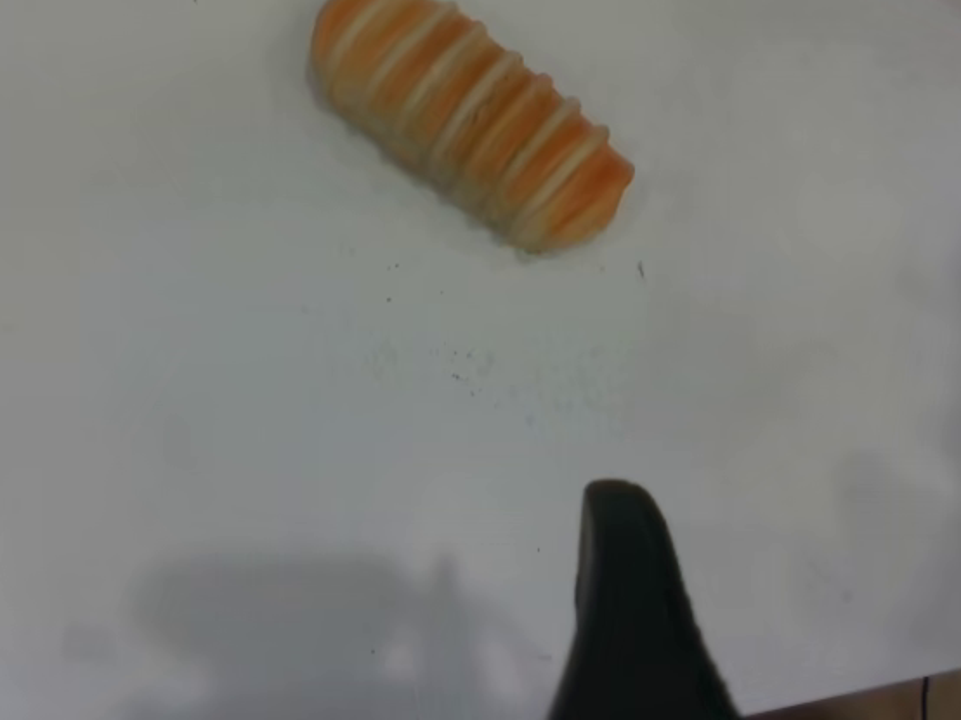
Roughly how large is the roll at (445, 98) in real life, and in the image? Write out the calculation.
Physical size ~ 14.4 cm
Edges: (324, 2), (606, 225)
Size in the image = sqrt((606 - 324)**2 + (225 - 2)**2) = 360 px
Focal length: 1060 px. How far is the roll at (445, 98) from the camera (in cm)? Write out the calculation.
Depth = focal length * physical size / size in the image = 1060 * 14.4 / 360 = 42.4 cm
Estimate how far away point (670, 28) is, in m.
0.476
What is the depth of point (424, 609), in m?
0.409
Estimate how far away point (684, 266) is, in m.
0.452
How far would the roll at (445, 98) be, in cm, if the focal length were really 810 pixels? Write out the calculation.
Depth = focal length * physical size / size in the image = 810 * 14.4 / 360 = 32.4 cm
